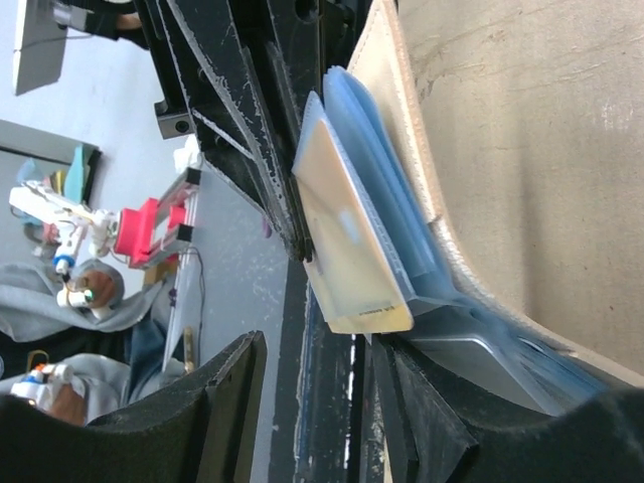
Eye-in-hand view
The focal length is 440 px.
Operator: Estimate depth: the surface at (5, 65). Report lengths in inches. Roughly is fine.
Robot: Roughly 95 inches.
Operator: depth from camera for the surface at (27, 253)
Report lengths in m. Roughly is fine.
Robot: Roughly 2.40 meters from the viewpoint.
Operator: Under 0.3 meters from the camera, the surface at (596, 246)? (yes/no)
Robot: yes
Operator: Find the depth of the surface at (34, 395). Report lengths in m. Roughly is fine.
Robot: 0.86 meters, roughly.
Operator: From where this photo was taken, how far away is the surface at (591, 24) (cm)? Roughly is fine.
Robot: Roughly 21 centimeters from the viewpoint.
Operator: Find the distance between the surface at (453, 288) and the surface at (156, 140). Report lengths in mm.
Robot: That's roughly 2861 millimeters.
